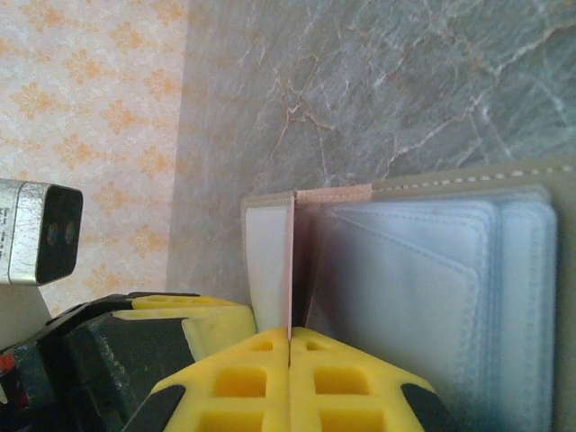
In this photo, of the dark lens at pixel <53, 235> and the spot at <529, 69>, the more distant one is the dark lens at pixel <53, 235>.
The spot at <44, 362> sits 12.7 centimeters from the camera.
The actual distance between the spot at <432, 246> and the spot at <529, 69> is close to 3.8 centimeters.
The range from the camera to the spot at <427, 28> is 9.0 centimeters.
Measured from the camera, the farther of the spot at <30, 372> and the spot at <432, 246> is the spot at <30, 372>.
Along the camera's viewing axis, the spot at <285, 99> is 17.2 centimeters out.
Measured point to point, the spot at <231, 71> and the dark lens at pixel <53, 235> are 18.8 centimeters apart.
